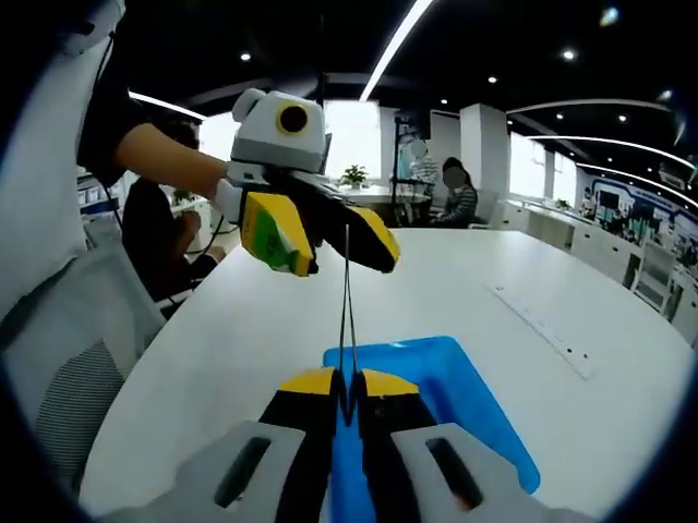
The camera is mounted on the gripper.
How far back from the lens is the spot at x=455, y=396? 16.8 cm
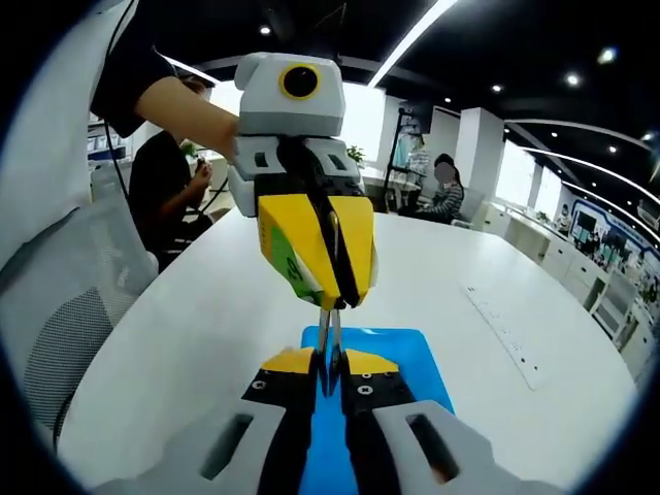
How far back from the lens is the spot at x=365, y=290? 6.9 cm
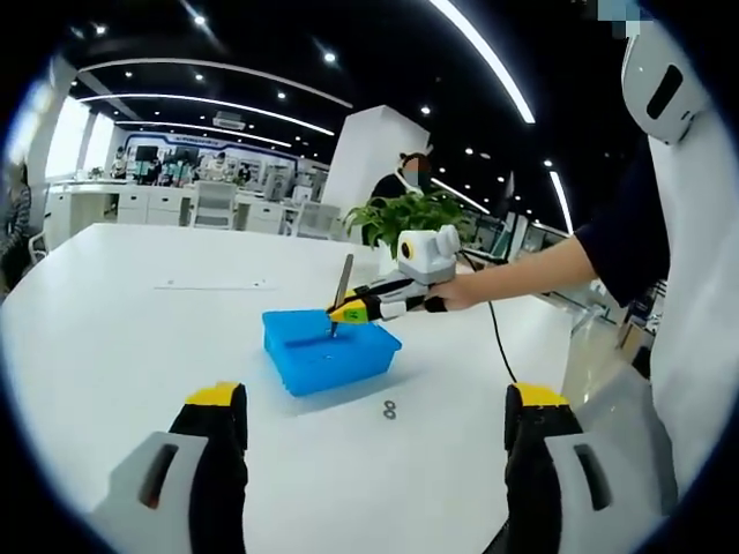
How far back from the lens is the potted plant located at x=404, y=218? 67.8 cm
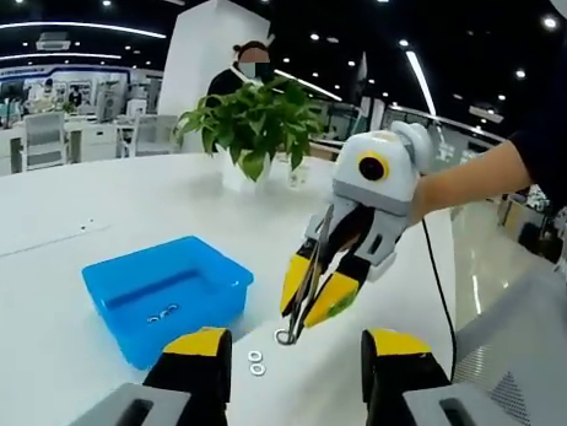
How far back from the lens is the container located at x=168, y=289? 29.9 cm
